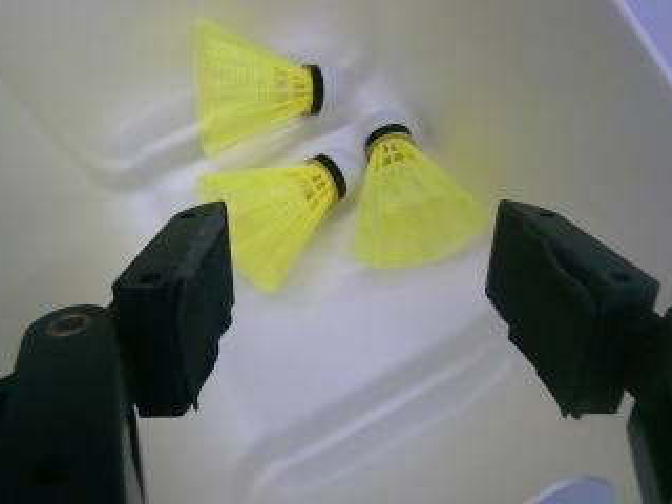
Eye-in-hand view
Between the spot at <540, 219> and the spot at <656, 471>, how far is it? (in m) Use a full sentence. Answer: Between the spot at <656, 471> and the spot at <540, 219>, the distance is 0.049 metres.
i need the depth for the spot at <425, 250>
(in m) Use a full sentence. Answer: From where the picture was taken, the spot at <425, 250> is about 0.243 metres away.
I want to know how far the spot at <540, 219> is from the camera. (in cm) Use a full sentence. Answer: Seen from the camera, the spot at <540, 219> lies at a depth of 9.5 centimetres.
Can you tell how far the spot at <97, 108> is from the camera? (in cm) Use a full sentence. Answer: Relative to the camera, the spot at <97, 108> sits at a depth of 23.5 centimetres.
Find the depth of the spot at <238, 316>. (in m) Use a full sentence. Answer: Measured from the camera, the spot at <238, 316> is 0.243 metres away.
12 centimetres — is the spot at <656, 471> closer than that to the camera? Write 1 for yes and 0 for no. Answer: 1
